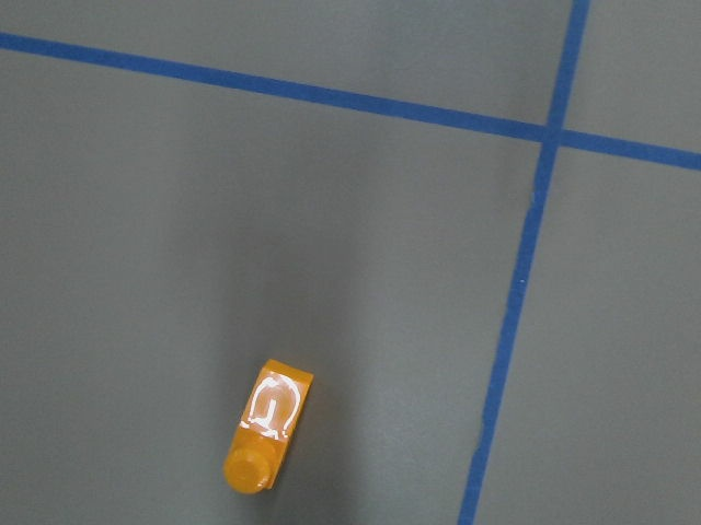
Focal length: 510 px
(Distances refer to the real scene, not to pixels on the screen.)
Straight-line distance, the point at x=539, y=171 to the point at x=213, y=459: 28.1 cm.
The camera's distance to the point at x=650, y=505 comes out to 31.7 cm.
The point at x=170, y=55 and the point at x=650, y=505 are 41.4 cm apart.
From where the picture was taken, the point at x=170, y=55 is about 31.8 cm away.
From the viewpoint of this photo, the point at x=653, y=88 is 29.6 cm away.
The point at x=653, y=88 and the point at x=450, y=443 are 24.8 cm apart.
